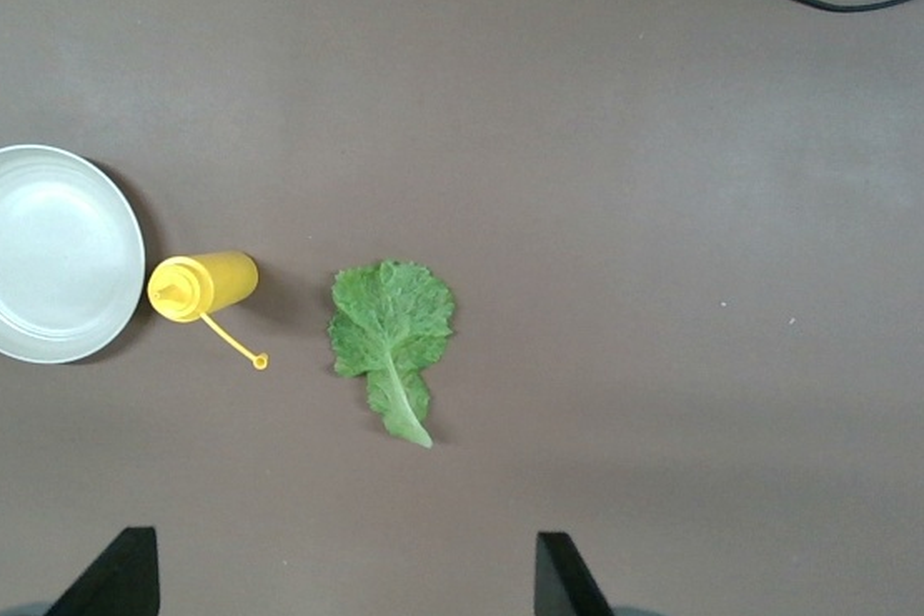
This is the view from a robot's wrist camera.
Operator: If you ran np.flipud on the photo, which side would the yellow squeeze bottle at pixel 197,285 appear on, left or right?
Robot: Left
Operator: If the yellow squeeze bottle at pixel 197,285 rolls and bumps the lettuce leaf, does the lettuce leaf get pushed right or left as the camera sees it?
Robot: Right
